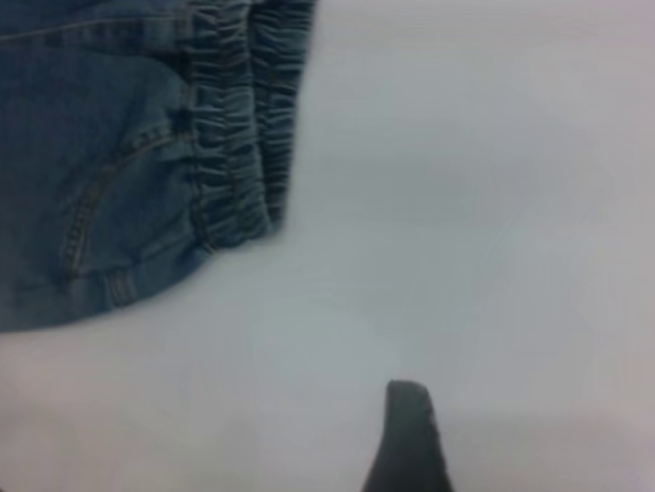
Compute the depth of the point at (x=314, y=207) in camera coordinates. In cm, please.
37.9
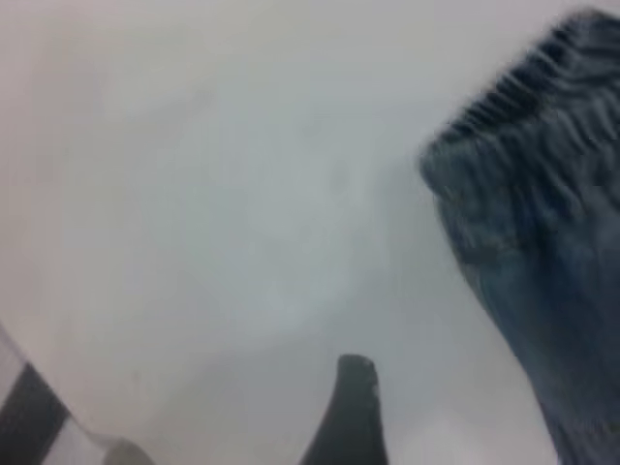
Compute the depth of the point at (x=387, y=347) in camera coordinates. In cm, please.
28.6
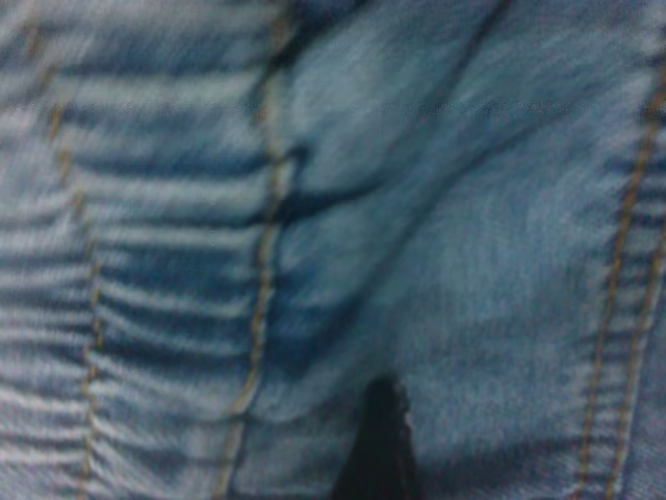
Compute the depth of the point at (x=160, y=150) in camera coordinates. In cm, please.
11.8
